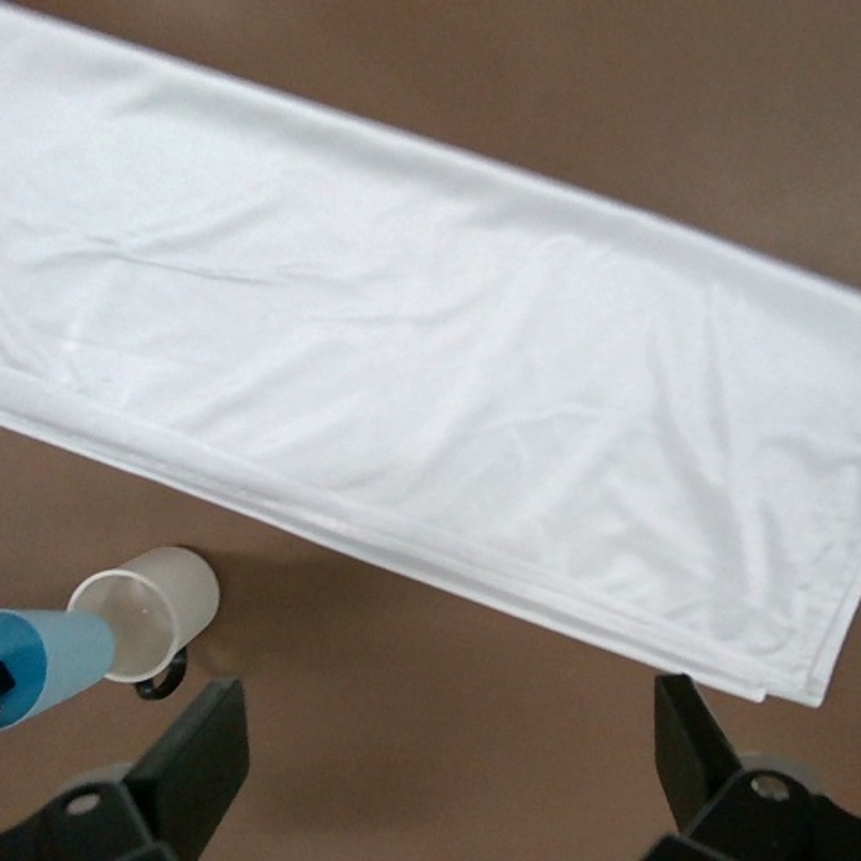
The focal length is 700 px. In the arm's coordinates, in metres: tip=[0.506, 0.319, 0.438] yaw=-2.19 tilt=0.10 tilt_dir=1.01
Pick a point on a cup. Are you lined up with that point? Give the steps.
Cup: pixel (58, 653)
Spot straight below the gripper: (534, 440)
Gap right in the image ~ -0.317 m
Gap up in the image ~ -0.124 m
Image right, in the arm's axes = (cos(yaw), sin(yaw)) = (cos(-2.19), sin(-2.19)) = (-0.580, -0.814)
Image up, in the arm's axes = (-sin(yaw), cos(yaw)) = (0.814, -0.580)
Move = gap right * image right + gap up * image up = -0.317 * (-0.580, -0.814) + (-0.124) * (0.814, -0.580) = (0.083, 0.330) m
Goal = tip + move = (0.506, 0.319) + (0.083, 0.330) = (0.589, 0.649) m
Distance to move = sqrt(0.083**2 + 0.330**2) = 0.340 m
Lined up (within 0.02 m)? 0.340 >= 0.02, so no
